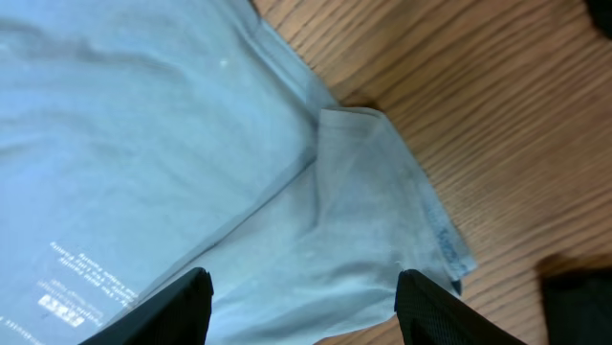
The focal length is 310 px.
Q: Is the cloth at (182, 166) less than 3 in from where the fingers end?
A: no
